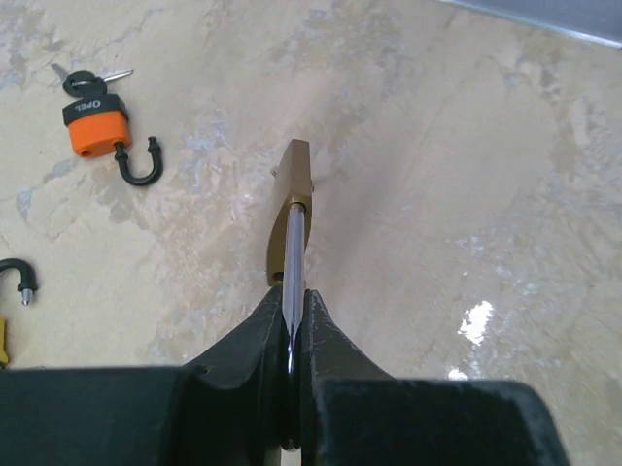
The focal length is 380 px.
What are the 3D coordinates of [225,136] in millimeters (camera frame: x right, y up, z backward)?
(-75, 82, -311)

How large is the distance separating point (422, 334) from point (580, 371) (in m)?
0.10

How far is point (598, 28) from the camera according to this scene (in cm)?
35.3

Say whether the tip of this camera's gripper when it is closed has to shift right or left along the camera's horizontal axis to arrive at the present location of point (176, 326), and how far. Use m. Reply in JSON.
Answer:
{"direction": "left", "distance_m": 0.088}

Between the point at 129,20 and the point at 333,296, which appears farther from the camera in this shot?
the point at 129,20

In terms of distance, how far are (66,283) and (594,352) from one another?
36.3cm

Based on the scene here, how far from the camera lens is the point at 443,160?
0.29 m

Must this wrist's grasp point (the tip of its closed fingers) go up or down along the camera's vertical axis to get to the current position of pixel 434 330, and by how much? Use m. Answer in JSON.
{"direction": "down", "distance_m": 0.038}

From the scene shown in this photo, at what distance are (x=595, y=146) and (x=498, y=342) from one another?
175 millimetres

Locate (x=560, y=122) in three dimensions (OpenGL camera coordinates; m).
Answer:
(0.193, 0.090, -0.297)

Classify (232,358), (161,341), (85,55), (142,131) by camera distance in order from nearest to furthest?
(232,358) < (161,341) < (142,131) < (85,55)

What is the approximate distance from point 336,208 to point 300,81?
125 millimetres

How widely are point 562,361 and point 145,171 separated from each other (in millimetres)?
328

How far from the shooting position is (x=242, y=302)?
26.2cm

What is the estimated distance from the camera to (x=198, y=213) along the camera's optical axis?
288 millimetres

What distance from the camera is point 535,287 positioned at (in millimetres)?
253

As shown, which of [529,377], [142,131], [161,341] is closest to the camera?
[529,377]

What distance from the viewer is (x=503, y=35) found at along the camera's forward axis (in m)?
0.33

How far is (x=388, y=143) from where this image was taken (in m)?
0.30

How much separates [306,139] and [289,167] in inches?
5.83

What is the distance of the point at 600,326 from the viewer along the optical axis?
24.2 centimetres

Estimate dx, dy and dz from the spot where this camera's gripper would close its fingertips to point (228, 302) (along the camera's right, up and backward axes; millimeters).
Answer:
(-53, -22, -114)

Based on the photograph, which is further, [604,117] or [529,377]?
[604,117]

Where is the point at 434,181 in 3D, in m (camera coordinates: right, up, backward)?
(0.089, 0.042, -0.285)

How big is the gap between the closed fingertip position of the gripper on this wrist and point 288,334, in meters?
0.04

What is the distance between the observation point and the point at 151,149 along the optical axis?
302 millimetres

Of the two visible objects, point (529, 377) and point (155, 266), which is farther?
point (155, 266)
